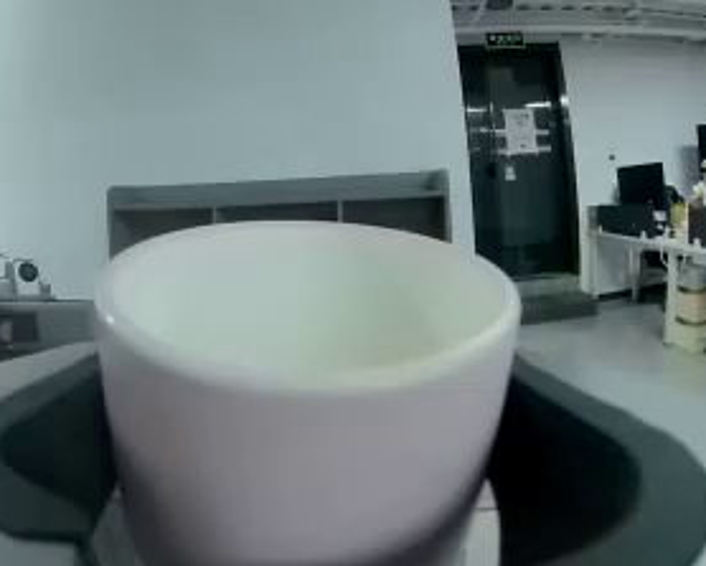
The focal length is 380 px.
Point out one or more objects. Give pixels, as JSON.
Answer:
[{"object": "cup", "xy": [311, 430]}]

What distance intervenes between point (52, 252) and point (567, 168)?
4.275 metres

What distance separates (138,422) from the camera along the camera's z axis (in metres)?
0.068

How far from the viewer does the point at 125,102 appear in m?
0.967

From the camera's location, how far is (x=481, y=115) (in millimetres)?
3591

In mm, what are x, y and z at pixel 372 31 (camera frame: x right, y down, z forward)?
(71, -690, 916)

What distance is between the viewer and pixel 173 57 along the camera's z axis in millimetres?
933

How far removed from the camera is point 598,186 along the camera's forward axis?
3.657m

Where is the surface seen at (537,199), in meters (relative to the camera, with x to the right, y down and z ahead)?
(1.912, -0.773, 3.777)

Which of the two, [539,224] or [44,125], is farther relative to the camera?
[539,224]

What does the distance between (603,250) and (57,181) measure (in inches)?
177.44

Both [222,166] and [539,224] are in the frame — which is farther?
[539,224]

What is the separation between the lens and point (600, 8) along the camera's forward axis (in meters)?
2.868

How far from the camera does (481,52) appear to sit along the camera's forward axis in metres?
3.429

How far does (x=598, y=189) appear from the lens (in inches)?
144.21

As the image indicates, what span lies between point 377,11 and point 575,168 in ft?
11.500

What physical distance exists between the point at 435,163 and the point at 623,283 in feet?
12.815

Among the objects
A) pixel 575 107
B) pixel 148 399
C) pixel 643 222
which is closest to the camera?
pixel 148 399
